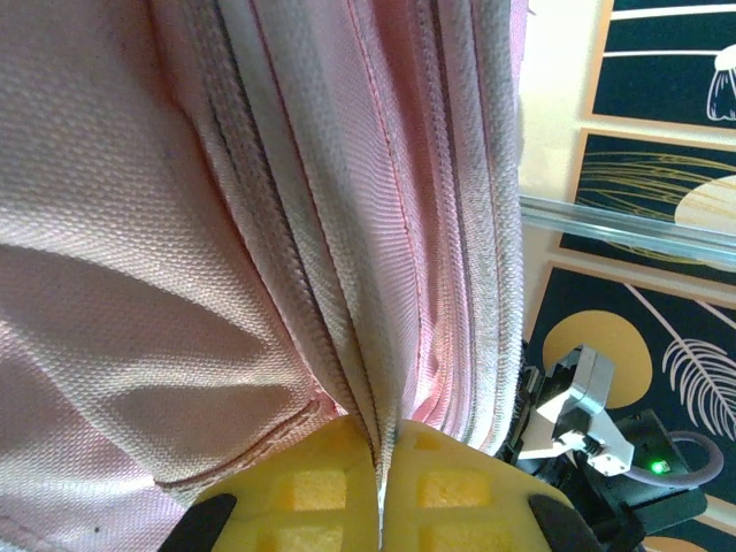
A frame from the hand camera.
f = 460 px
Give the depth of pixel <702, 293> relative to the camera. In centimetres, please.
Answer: 79.6 centimetres
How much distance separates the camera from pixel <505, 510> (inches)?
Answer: 2.4 inches
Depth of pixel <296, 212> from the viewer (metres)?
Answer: 0.072 metres
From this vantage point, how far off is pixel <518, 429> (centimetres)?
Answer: 31.2 centimetres
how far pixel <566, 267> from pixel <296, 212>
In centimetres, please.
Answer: 90.7 centimetres
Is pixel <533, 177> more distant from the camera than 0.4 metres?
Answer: yes
